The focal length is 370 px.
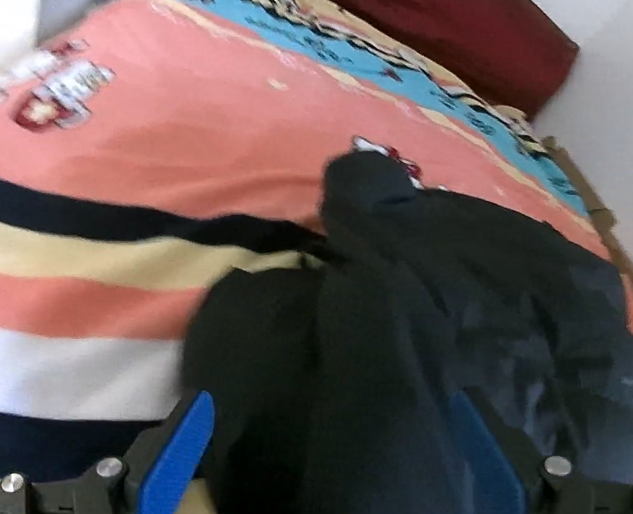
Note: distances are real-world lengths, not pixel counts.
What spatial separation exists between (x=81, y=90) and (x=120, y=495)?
0.413 m

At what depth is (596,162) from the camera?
43.69 inches

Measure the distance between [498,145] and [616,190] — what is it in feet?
1.772

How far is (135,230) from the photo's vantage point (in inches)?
9.88

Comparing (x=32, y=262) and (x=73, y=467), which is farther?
(x=32, y=262)

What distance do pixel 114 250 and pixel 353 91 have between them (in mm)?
582

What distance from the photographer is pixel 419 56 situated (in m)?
1.172

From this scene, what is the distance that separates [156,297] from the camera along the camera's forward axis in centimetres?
22.5

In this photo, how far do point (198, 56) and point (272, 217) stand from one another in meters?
0.349

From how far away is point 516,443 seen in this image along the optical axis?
0.074 metres

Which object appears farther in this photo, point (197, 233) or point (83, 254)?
point (197, 233)

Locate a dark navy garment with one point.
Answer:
(399,342)

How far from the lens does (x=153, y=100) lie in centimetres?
36.7

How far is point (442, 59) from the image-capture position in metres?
1.243

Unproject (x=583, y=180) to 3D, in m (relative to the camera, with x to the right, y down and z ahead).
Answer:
(1.007, -0.316, 1.142)

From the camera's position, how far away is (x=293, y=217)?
1.099 feet

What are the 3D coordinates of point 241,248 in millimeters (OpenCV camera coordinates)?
(-58, -7, 283)

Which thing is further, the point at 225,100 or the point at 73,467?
the point at 225,100
